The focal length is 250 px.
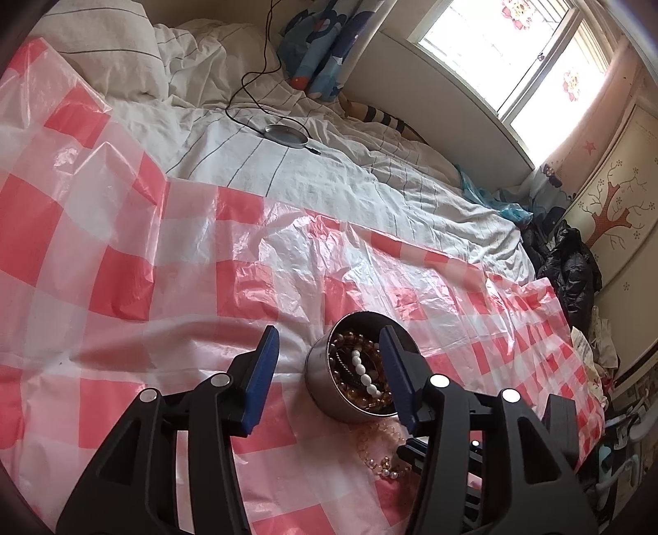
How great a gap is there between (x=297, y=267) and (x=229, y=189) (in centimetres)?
12.3

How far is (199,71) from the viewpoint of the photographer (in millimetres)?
379

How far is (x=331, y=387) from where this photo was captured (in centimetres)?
17.7

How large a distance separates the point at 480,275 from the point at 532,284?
0.421 m

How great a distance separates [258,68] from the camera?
52.6 centimetres

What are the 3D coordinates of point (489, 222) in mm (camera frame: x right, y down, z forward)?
(619, -173, 813)

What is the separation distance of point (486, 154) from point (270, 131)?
1097 mm

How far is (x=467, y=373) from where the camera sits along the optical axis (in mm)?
277

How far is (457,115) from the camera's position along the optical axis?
879 millimetres

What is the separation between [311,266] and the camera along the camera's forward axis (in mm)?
276

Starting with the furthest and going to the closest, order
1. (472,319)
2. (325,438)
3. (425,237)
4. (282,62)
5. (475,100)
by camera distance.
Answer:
(475,100)
(282,62)
(425,237)
(472,319)
(325,438)

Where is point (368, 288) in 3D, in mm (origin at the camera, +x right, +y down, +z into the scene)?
(52, 25, 314)

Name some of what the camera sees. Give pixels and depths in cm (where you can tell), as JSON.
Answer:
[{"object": "pink bracelet", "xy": [376, 451]}, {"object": "tin", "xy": [319, 383], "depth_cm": 19.0}]

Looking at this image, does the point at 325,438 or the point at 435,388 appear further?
the point at 325,438

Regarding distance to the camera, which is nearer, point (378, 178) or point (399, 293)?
point (399, 293)

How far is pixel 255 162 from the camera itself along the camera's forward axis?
375 mm

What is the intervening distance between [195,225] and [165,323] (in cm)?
10.7

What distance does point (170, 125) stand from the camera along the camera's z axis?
0.283m
